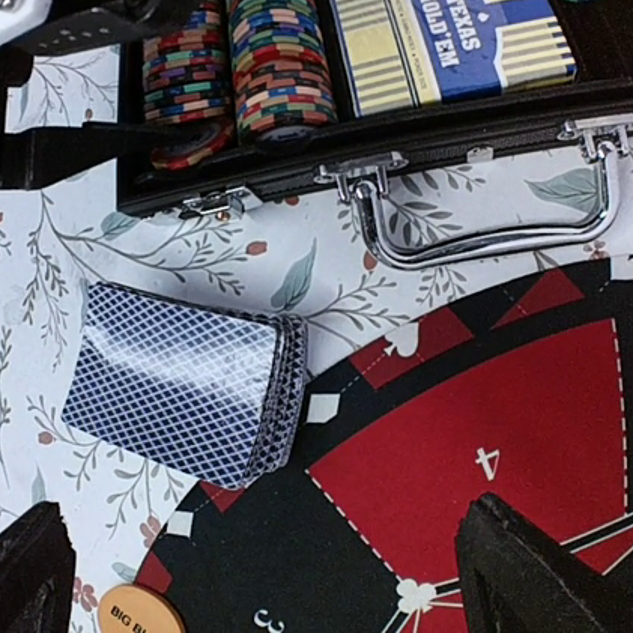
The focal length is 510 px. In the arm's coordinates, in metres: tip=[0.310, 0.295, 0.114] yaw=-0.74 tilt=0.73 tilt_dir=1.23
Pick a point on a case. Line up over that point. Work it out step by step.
Case: at (632, 90)
Going straight down, the gripper lands at: (350, 456)
Gap right in the image ≈ 0.119 m
Gap up in the image ≈ 0.121 m
Image right, in the arm's axes = (cos(yaw), sin(yaw)) = (cos(-0.74), sin(-0.74)) = (0.738, -0.674)
Image up, in the arm's axes = (-sin(yaw), cos(yaw)) = (0.674, 0.738)
Move = gap right × image right + gap up × image up = 0.119 × (0.738, -0.674) + 0.121 × (0.674, 0.738) = (0.169, 0.009) m
New position = tip + move = (0.310, 0.295) + (0.169, 0.009) = (0.479, 0.304) m
Length of the move = √(0.169² + 0.009²) = 0.169 m
Lined up before moving (within 0.02 m)? 0.169 ≥ 0.02, so no
